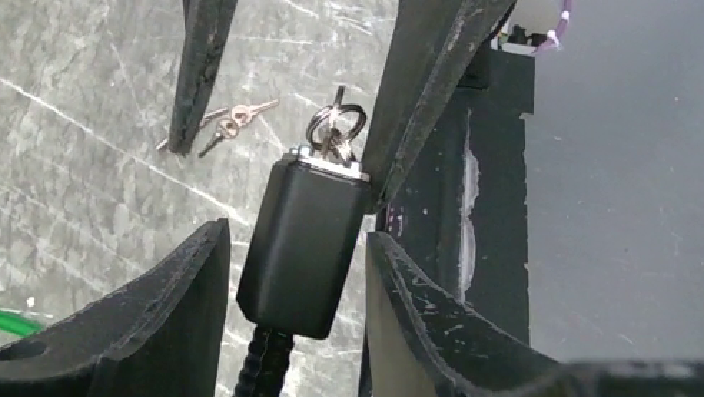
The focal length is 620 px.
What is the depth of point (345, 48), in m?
0.593
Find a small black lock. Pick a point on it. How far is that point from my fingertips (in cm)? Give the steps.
Where the fingertips would meet: pixel (300, 243), depth ≈ 14.9 cm
Small black lock: pixel (316, 194), depth ≈ 11.7 cm
Ahead = object depth - fingertip depth = 11.7 - 14.9 = -3.2 cm
Right of the fingertips ≈ 0.4 cm
Down from the fingertips ≈ -1.3 cm
Total distance = √(ahead² + right² + down²) = √((-3.2)² + 0.4² + (-1.3)²) = 3.5 cm
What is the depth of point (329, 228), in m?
0.117
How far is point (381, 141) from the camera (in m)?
0.128
